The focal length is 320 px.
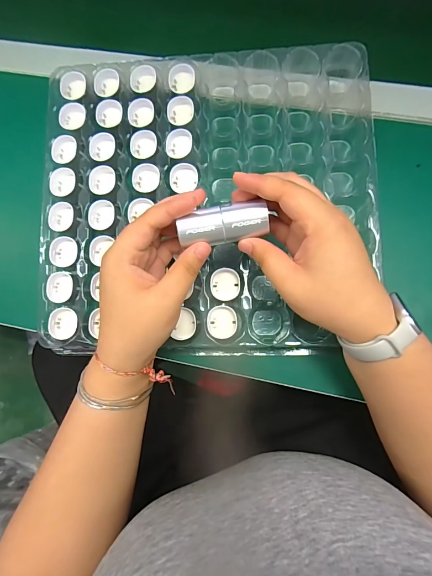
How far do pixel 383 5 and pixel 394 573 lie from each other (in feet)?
5.18

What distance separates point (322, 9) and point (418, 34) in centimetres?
36.9

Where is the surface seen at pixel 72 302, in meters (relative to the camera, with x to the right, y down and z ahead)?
(-0.139, 0.014, 0.311)

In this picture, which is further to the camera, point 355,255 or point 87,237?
point 87,237

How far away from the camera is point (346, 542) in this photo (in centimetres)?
18.2

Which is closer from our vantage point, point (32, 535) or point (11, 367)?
point (32, 535)

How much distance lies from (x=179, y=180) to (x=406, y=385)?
27.3cm

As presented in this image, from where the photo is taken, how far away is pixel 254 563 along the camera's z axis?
0.18 meters

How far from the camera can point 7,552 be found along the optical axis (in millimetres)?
256

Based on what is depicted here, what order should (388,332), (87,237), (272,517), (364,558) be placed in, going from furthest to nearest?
(87,237)
(388,332)
(272,517)
(364,558)

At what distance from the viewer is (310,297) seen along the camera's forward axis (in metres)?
0.23

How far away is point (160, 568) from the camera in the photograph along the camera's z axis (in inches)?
7.75

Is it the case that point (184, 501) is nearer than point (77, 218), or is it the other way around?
point (184, 501)

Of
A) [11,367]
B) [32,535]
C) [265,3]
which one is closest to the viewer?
[32,535]

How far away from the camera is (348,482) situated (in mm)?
218

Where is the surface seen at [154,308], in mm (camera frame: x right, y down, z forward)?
(-45, 15, 238)

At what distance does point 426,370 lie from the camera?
0.773 feet

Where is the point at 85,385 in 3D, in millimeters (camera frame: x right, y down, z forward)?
(-106, 79, 262)

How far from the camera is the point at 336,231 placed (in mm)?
213

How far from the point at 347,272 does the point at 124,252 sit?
0.16m

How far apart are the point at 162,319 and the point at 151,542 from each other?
149 millimetres

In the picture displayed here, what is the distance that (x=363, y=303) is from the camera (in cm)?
21.9

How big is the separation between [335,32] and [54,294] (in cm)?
153.4
